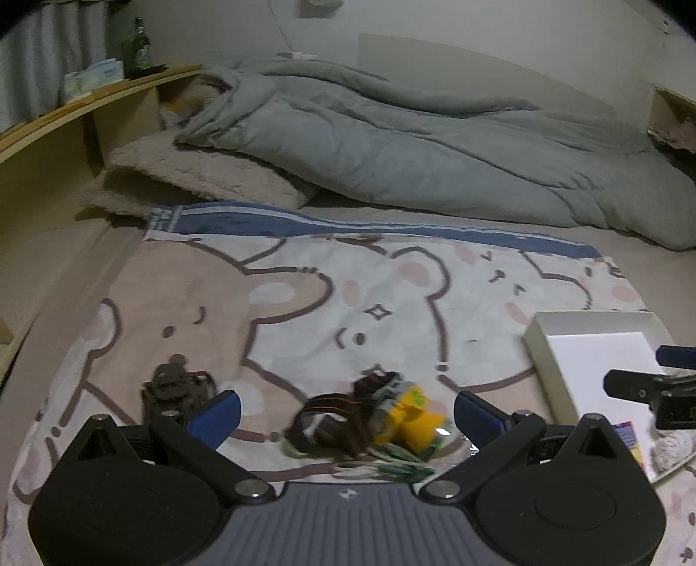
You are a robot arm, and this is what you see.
Input: Depth check: is the fluffy pillow at (200, 173) in front of the yellow toy at (411, 420) from the camera's point of view? True or false?
Output: False
Input: From where this photo was taken, how far away is the tray at (540, 348), in meters?
Output: 0.358
Input: Measure how far the yellow toy at (411, 420) and the brown strap at (335, 418) are from each other. (in meters)
Output: 0.071
Input: How far apart are the tray at (540, 348) and the grey duvet at (435, 147) in real space, point to point, in meters?
Output: 0.511
Input: Now find how far pixel (260, 337) is from the fluffy pillow at (200, 173). (in meters)
Output: 0.335
Input: Under 0.2m from the camera, the brown strap at (335, 418)? True or false?
Output: False
Input: Quick one: depth of pixel (192, 275), in meters?
Output: 0.445
